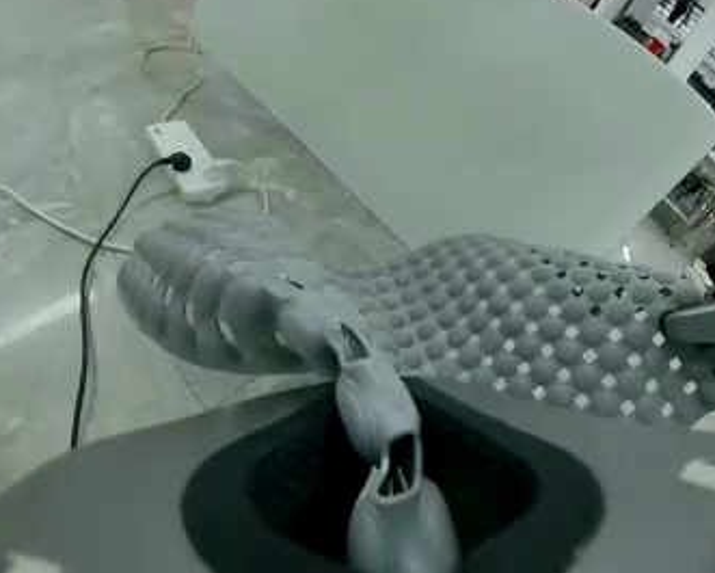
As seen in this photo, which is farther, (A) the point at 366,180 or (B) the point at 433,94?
(A) the point at 366,180

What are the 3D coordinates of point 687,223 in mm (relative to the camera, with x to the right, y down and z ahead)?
(2907, -419, 2051)

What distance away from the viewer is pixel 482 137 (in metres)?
0.507

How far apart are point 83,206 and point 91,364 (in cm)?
28.1

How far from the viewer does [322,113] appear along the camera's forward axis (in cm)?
71.2

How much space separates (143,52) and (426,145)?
940 millimetres

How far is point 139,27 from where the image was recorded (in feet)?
2.768

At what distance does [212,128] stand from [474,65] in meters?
0.608

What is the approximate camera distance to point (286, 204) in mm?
662

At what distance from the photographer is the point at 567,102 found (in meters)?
0.390

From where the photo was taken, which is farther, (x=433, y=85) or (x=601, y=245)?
(x=433, y=85)

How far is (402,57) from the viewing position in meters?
0.520

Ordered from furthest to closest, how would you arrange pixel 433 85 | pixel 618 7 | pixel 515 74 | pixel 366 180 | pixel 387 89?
pixel 618 7 → pixel 366 180 → pixel 387 89 → pixel 433 85 → pixel 515 74

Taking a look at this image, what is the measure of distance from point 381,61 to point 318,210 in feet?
1.116

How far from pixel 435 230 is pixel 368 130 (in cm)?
26.3

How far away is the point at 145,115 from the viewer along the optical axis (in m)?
0.634

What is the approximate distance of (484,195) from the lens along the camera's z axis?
0.559 meters

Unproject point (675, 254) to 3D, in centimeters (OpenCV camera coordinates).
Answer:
(273.7, -15.7, 211.3)

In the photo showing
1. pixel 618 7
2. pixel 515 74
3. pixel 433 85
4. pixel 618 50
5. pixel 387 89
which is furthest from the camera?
pixel 618 7

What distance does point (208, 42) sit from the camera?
87.3cm

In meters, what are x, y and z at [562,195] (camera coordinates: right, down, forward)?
(0.341, -0.141, 0.467)

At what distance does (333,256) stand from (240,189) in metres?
0.236

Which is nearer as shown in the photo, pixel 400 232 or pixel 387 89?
pixel 387 89
